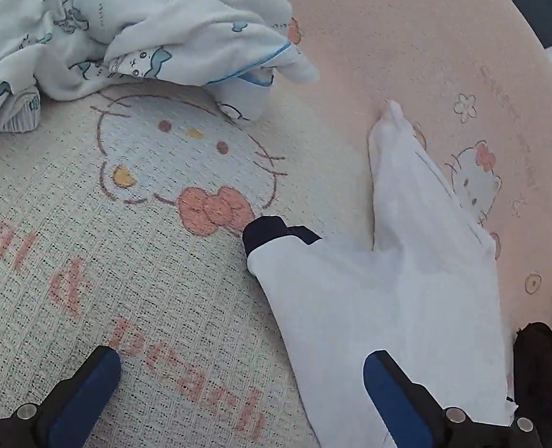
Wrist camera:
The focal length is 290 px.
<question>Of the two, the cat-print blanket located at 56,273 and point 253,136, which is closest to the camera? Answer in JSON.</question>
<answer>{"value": "cat-print blanket located at 56,273"}</answer>
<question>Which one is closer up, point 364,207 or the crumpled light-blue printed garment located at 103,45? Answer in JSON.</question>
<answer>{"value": "crumpled light-blue printed garment located at 103,45"}</answer>
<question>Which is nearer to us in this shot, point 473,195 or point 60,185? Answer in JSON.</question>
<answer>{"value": "point 60,185"}</answer>
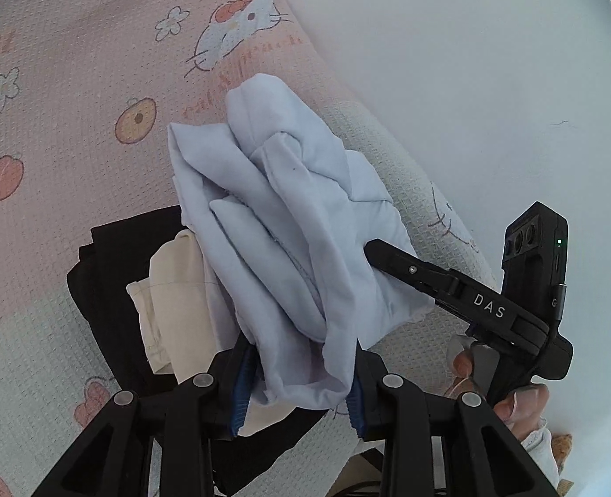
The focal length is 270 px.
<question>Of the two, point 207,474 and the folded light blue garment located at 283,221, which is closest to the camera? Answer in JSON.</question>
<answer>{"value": "point 207,474"}</answer>
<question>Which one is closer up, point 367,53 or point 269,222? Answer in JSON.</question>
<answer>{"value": "point 269,222"}</answer>
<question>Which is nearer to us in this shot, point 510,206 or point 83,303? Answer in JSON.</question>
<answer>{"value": "point 83,303"}</answer>
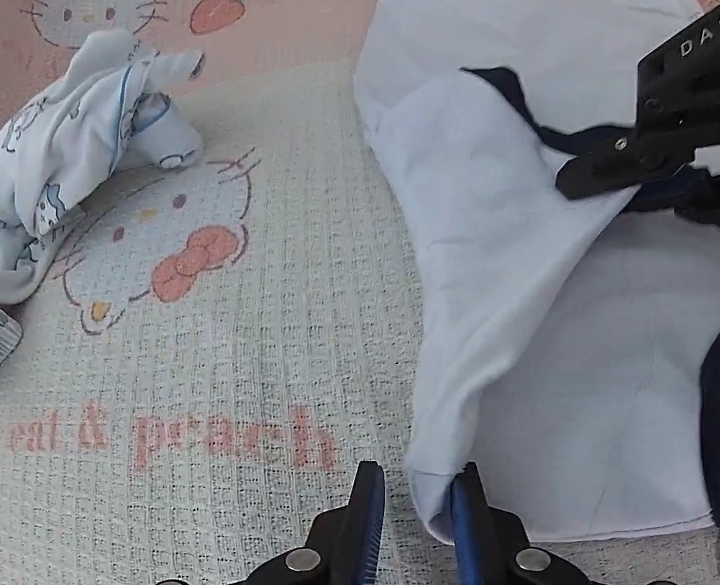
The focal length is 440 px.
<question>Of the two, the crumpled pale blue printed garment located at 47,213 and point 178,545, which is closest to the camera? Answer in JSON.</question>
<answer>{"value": "point 178,545"}</answer>
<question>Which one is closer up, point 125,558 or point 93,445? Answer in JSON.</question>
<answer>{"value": "point 125,558"}</answer>
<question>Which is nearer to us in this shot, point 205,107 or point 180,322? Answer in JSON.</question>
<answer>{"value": "point 180,322"}</answer>
